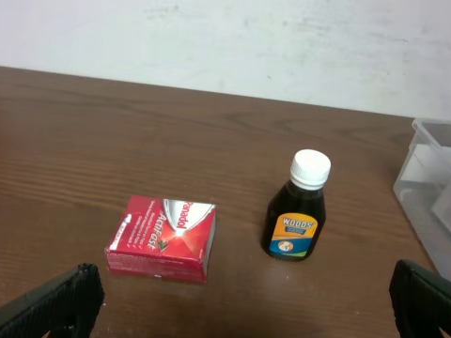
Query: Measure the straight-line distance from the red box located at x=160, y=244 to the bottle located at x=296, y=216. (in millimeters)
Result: Around 119mm.
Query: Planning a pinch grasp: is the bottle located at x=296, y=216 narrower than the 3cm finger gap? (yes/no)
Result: No.
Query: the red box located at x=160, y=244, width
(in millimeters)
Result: Around 83mm.
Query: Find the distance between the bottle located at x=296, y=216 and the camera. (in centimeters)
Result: Around 26.2cm.
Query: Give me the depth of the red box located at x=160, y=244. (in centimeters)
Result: Around 26.1cm.
